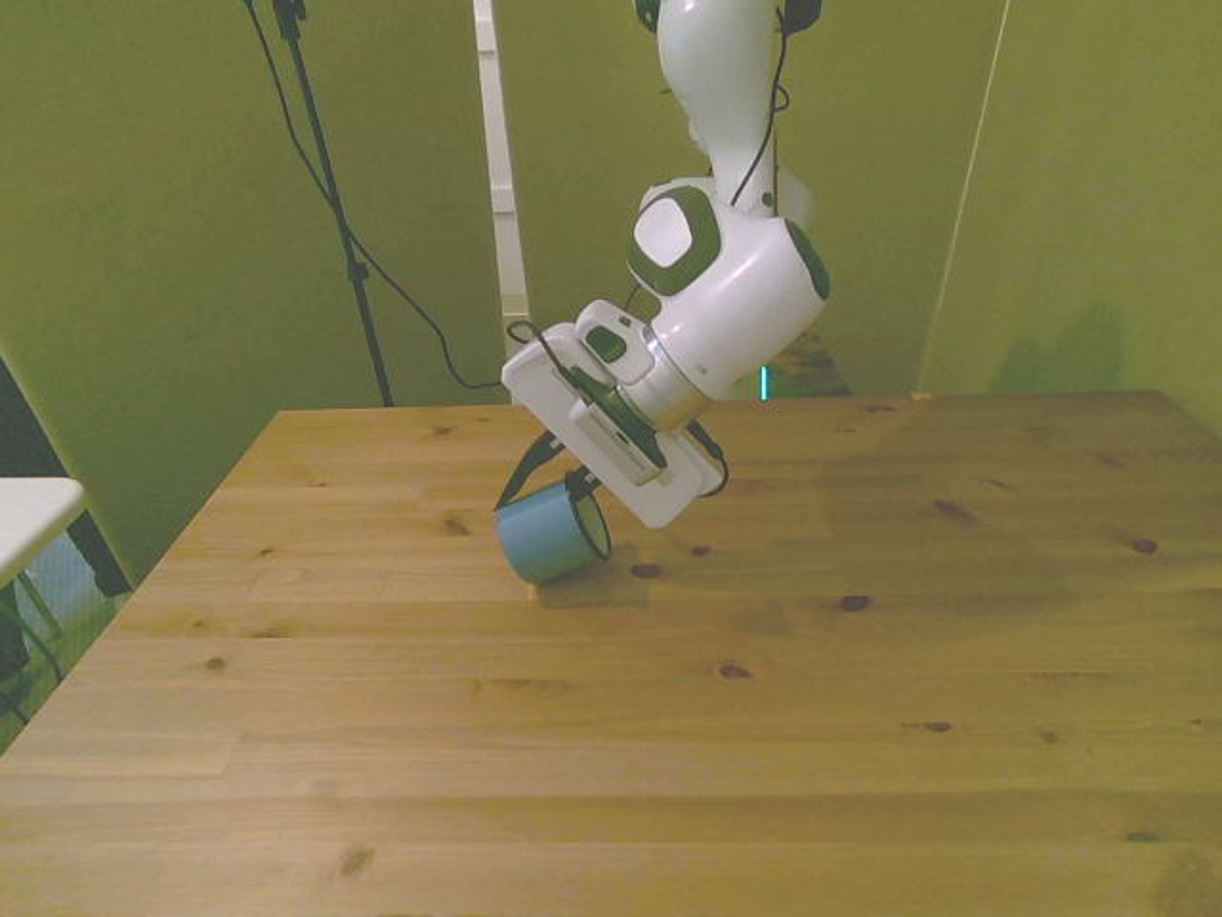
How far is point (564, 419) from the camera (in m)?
0.636
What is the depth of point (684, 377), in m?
0.584
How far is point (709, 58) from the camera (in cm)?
67.4
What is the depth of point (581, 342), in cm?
60.2
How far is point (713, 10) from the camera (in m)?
0.657
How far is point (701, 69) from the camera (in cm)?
68.3
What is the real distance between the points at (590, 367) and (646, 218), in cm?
13.4
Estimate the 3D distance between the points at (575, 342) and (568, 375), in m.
0.033
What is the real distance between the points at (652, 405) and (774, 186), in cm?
28.8
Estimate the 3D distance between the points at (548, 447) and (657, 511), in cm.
11.0
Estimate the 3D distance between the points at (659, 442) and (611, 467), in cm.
4.7
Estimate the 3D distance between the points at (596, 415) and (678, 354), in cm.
9.3
